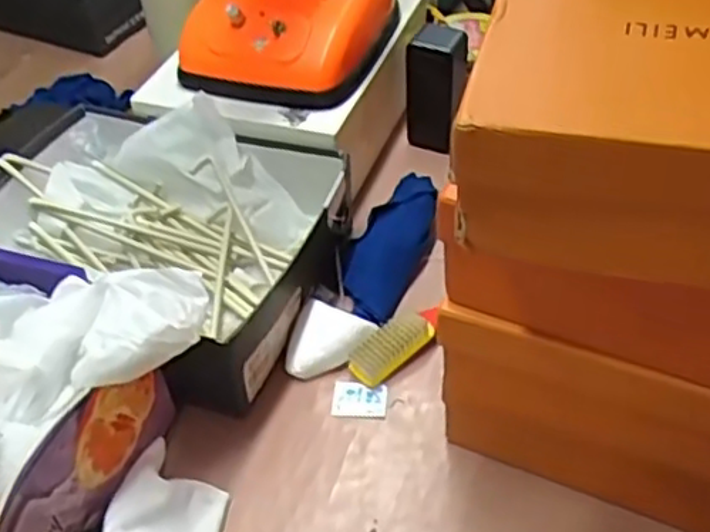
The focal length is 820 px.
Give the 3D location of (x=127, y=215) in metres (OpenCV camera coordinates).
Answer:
(-0.220, -0.049, 0.805)

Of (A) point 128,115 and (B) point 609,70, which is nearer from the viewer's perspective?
(B) point 609,70

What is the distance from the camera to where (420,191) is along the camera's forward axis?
2.563 ft

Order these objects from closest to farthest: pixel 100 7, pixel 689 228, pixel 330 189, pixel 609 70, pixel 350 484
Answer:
pixel 689 228 → pixel 609 70 → pixel 350 484 → pixel 330 189 → pixel 100 7

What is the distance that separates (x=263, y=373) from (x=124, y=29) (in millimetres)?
583

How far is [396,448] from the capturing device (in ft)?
2.163

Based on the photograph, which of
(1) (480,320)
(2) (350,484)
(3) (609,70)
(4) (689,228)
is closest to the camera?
(4) (689,228)

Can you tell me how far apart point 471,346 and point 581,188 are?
0.195 metres

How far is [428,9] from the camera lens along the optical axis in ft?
3.115

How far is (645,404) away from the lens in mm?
492

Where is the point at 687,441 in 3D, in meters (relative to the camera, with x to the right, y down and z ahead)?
(0.205, 0.108, 0.496)

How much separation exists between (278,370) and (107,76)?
560 millimetres

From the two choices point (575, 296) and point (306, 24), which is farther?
point (306, 24)

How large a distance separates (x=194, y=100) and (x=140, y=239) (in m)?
0.145

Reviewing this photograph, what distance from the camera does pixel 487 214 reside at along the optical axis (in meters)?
0.395

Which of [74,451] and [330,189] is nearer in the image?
[74,451]

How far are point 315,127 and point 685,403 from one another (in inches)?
17.17

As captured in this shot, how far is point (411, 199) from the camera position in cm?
78.3

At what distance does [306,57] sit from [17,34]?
55.8 centimetres

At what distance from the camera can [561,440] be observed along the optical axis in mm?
554

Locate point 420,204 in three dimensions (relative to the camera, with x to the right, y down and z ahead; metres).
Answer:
(0.062, -0.058, 0.773)

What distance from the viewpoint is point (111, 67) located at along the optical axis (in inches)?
42.25

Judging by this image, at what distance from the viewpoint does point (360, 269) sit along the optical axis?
0.780 m
